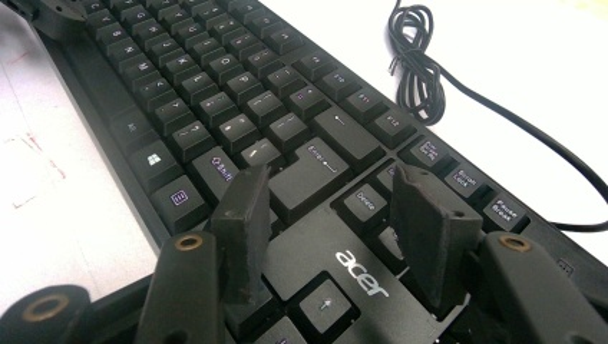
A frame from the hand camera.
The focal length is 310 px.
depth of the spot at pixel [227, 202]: 7.8 cm
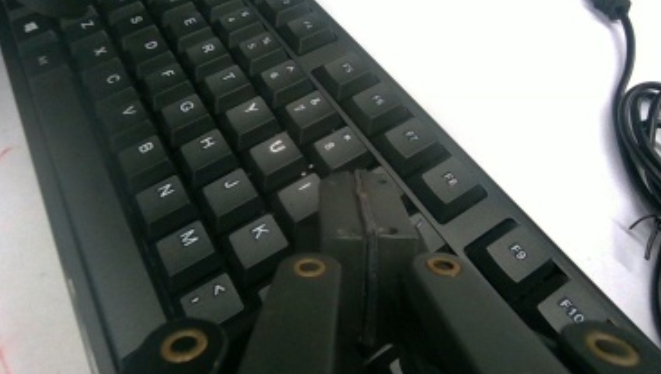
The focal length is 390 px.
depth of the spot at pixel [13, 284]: 12.6 cm
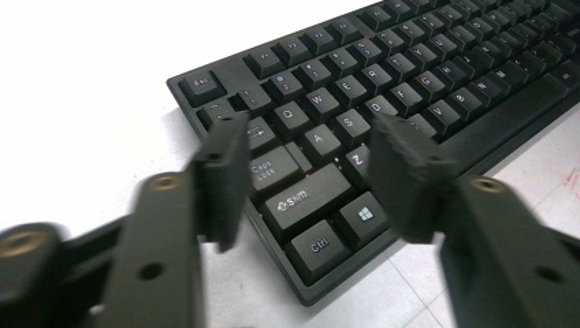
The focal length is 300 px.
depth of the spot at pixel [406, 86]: 16.0 cm
